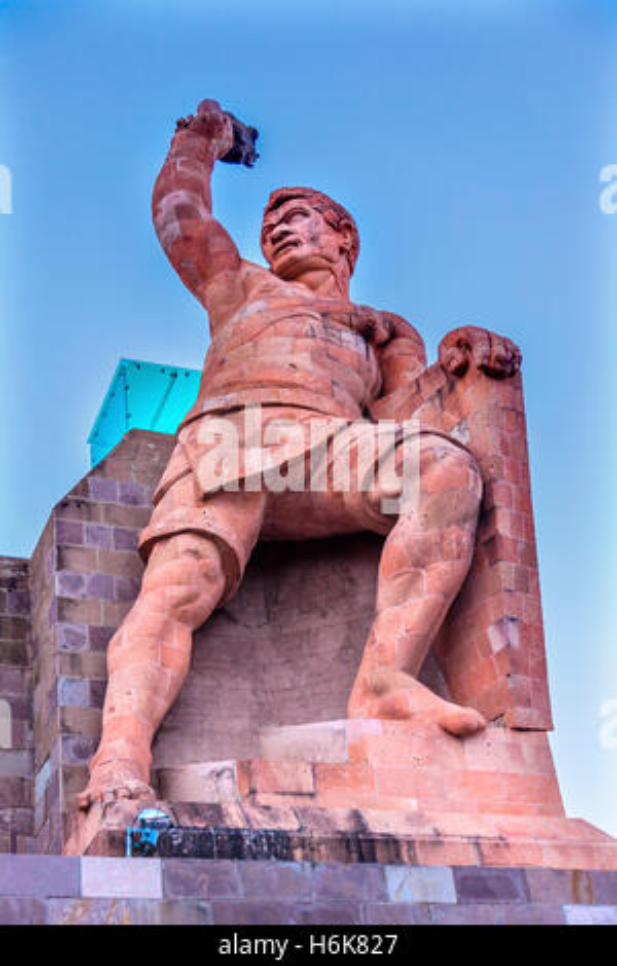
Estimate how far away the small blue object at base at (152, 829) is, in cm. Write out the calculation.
Endpoints: (162, 807), (129, 857)
Actual size ≈ 28.3 cm
Size in the image = √((162 - 129)² + (857 - 807)²) = 60 px
Focal length ≈ 1800 px
Distance from the camera = focal length · actual size / size in the image = 1800 · 28.3 / 60 = 849.0 cm
